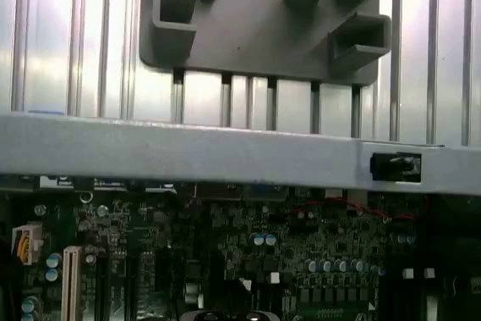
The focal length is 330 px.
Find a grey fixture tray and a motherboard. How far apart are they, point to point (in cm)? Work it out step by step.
Grey fixture tray: at (320, 31), depth ~ 28.5 cm
Motherboard: at (297, 252), depth ~ 26.3 cm
Difference in the image plane ~ 18.8 cm
Depth difference = 28.5 - 26.3 = 2.2 cm
Total distance = sqrt(difference in the image plane**2 + depth difference**2) = sqrt(18.8**2 + 2.2**2) = 18.9 cm
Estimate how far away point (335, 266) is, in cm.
26.7
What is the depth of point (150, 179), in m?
0.096
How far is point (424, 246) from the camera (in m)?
0.281
